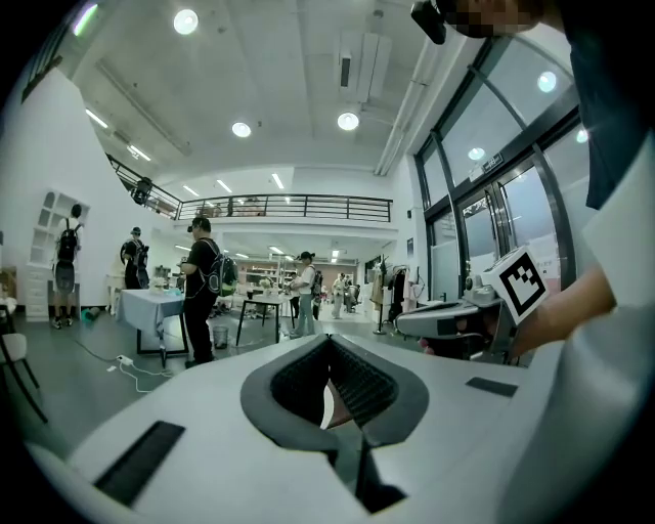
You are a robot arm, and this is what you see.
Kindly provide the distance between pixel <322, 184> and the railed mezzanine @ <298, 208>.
about 4.0 feet
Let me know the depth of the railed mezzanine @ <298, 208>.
about 16.5 feet
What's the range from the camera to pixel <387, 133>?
about 13.9 feet
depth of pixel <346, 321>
about 14.6 feet
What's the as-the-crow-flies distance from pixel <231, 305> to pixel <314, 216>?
about 13.1 feet
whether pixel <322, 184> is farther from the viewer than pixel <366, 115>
yes
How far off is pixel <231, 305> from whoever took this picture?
about 14.6 feet
